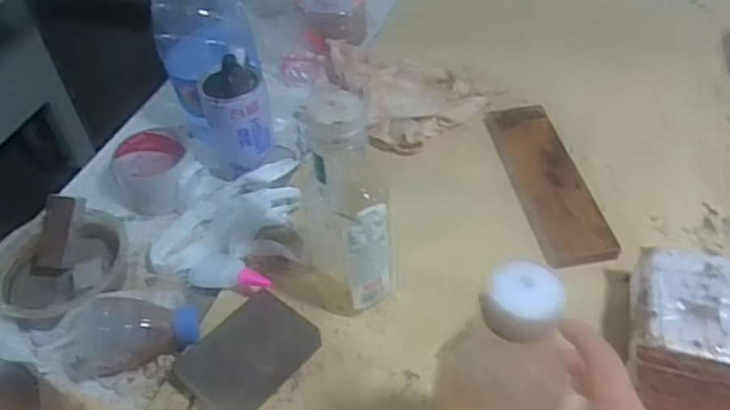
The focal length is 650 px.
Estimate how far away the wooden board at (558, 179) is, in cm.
65.0
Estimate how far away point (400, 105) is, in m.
0.735
